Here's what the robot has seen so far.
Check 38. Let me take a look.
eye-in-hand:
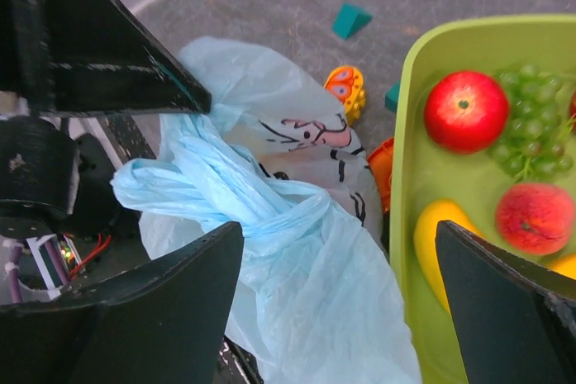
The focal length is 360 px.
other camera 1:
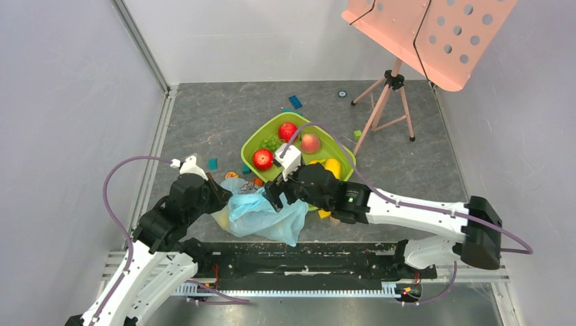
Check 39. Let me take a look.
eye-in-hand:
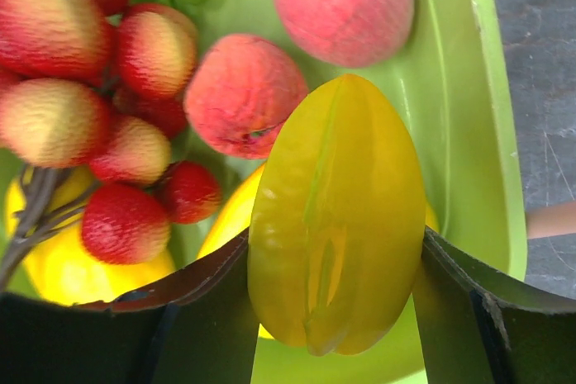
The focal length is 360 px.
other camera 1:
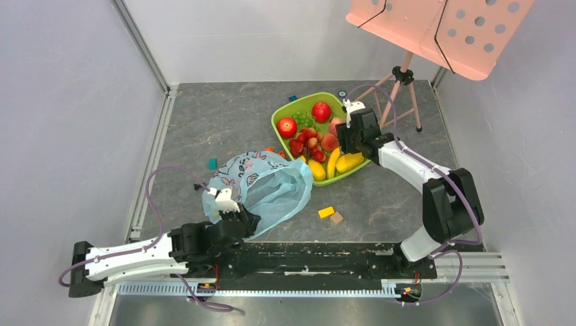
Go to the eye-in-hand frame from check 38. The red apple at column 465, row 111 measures 0.072m across.
